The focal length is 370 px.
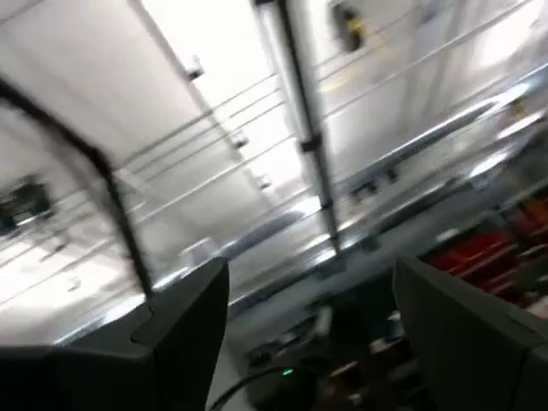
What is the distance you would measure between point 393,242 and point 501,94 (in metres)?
2.065

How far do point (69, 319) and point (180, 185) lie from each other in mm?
2178

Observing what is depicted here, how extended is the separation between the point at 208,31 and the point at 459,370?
2133 mm

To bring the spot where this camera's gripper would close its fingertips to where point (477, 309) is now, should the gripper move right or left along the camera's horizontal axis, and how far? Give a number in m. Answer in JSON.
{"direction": "right", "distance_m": 0.029}

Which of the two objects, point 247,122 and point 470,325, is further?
point 247,122

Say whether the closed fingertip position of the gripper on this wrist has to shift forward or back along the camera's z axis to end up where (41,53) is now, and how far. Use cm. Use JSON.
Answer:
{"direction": "forward", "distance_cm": 164.1}

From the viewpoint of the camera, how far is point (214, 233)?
409.3cm

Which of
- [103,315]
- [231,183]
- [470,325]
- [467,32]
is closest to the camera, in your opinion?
[470,325]

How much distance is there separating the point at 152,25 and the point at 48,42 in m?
0.485

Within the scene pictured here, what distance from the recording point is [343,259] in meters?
4.840

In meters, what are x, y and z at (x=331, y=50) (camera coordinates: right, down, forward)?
(0.379, -1.018, 2.426)

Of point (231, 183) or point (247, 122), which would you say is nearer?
point (247, 122)

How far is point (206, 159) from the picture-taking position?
3139mm

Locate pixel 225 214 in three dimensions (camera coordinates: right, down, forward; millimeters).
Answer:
(-511, 90, 3889)

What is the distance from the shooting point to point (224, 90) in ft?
7.728

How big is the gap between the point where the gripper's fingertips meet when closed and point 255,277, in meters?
4.839

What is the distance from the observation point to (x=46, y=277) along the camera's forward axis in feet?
11.032

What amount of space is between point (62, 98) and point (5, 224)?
973mm

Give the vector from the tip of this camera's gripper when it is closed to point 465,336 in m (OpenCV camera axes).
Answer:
(0.027, 0.007, -0.038)

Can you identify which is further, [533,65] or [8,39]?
[533,65]

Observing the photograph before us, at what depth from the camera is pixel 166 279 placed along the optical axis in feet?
13.440

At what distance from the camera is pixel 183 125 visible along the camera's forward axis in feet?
8.533

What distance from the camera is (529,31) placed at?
312.8 cm

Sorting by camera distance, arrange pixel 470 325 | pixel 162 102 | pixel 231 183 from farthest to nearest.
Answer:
pixel 231 183 > pixel 162 102 > pixel 470 325

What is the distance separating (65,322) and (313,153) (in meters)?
3.481

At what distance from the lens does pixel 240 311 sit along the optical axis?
474.7 centimetres

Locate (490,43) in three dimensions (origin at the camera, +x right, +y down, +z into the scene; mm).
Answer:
(1812, -1353, 3067)
